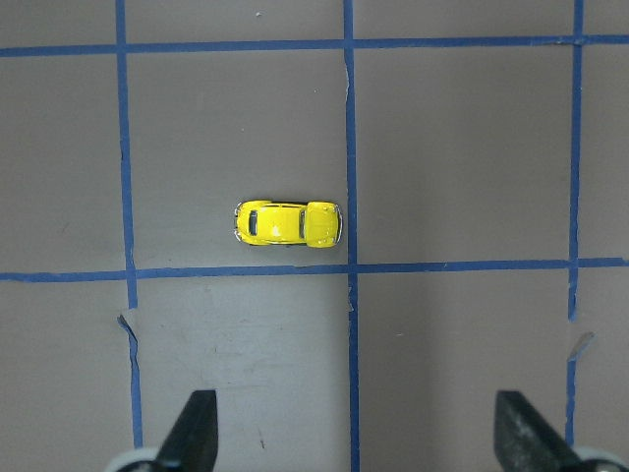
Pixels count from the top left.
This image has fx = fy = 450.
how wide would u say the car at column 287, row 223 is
4.5 centimetres.
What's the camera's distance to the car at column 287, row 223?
47.1 centimetres.
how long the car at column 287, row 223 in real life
11.7 centimetres.
